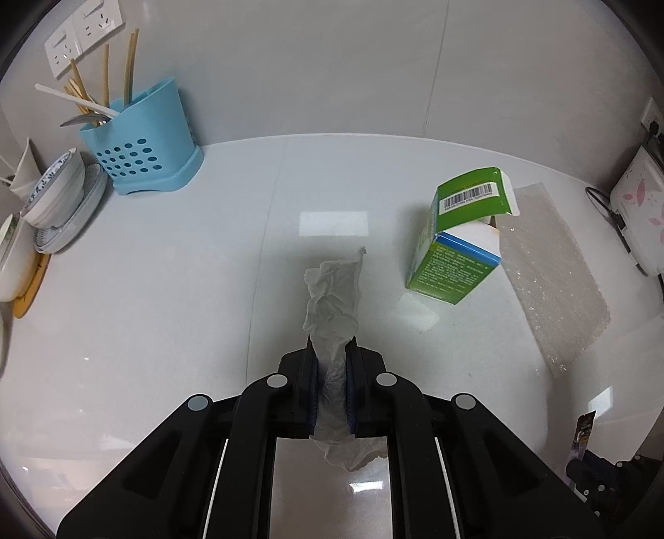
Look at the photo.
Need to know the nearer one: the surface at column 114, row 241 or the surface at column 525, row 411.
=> surface at column 525, row 411
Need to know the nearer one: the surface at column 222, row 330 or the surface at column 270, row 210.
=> surface at column 222, row 330
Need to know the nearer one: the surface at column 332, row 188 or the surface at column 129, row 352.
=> surface at column 129, row 352
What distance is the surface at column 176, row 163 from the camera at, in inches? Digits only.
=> 10.0
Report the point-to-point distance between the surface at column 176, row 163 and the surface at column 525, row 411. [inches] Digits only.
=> 17.8
